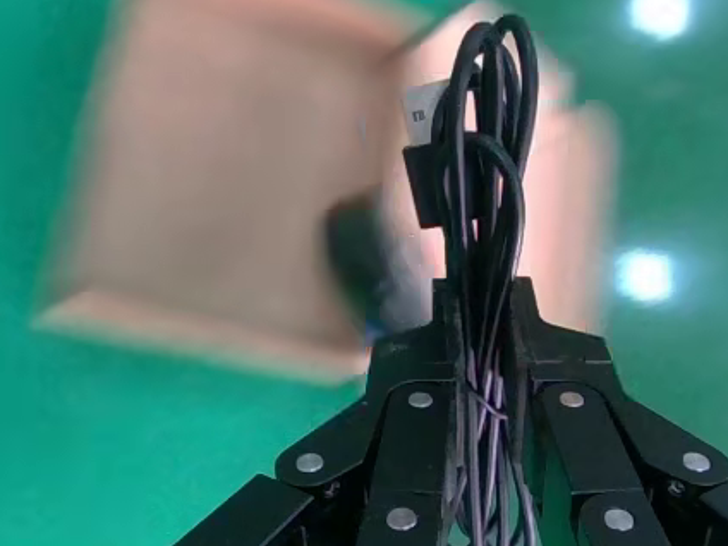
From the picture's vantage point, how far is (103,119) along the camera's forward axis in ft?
1.428

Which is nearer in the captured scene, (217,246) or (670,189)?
(217,246)

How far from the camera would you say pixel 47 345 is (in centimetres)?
40.7

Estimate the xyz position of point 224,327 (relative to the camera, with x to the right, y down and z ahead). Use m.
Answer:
(-0.080, 0.032, 0.446)

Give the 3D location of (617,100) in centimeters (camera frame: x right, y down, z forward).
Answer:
(21.1, -14.3, 60.9)

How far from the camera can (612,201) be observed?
1.923 ft

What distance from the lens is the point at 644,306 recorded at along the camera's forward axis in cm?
59.1

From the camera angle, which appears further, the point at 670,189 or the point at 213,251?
the point at 670,189

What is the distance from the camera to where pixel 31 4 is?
1.412 feet

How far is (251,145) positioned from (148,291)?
0.109 m

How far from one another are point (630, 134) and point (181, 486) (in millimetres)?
441

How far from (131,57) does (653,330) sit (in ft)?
1.415

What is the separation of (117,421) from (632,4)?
0.529 meters

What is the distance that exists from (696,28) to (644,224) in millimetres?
209

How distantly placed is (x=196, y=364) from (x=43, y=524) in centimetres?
11.1

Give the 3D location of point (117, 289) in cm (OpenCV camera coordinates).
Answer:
(-13.3, 0.9, 42.5)

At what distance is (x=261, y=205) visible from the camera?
467 mm

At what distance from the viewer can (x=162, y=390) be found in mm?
427

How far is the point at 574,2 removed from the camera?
605 mm

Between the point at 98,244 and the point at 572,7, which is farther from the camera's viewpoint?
the point at 572,7

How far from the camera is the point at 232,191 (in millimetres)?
461
